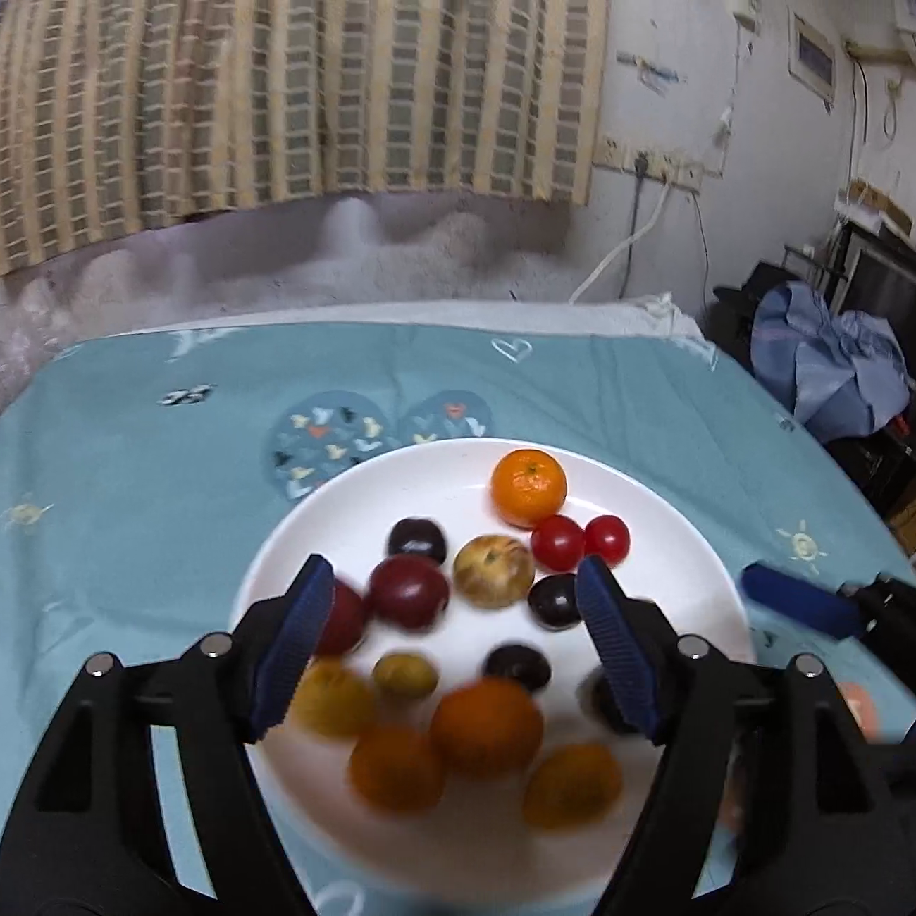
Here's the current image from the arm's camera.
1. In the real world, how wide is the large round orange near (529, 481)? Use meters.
0.044m or so.
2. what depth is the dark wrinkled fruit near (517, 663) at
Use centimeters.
Looks like 16.8cm.
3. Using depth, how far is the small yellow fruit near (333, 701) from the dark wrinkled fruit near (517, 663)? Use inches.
Approximately 3.1in.
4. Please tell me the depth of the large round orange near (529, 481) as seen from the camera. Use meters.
It's 0.237m away.
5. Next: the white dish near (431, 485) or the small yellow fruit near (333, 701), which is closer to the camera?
The small yellow fruit sits closer.
